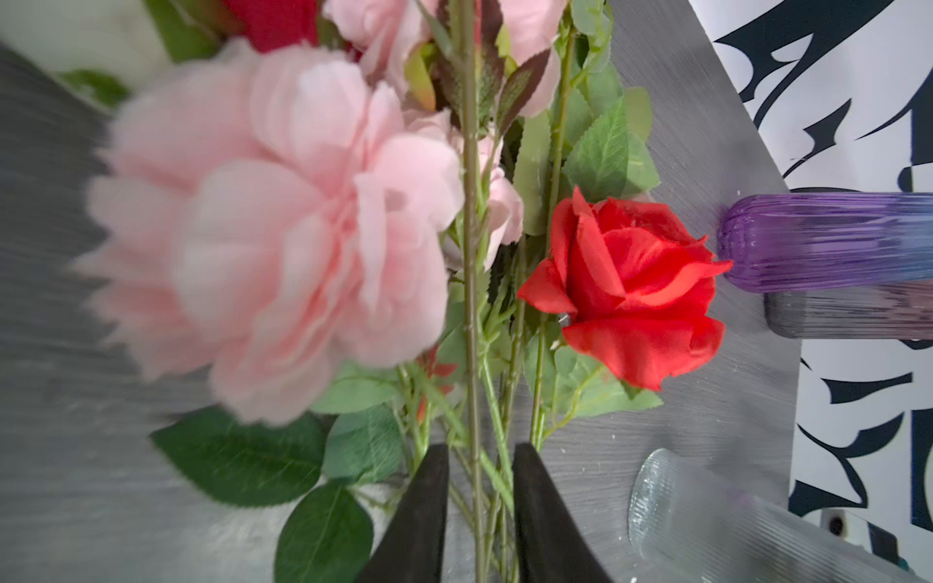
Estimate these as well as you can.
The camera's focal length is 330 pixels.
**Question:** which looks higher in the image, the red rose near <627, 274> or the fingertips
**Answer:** the red rose near <627, 274>

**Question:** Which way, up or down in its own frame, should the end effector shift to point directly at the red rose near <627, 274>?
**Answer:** up

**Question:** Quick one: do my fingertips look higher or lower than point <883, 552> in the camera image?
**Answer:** higher

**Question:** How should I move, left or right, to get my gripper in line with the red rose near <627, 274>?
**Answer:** right

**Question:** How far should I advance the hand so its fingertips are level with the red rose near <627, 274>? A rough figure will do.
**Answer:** 5cm

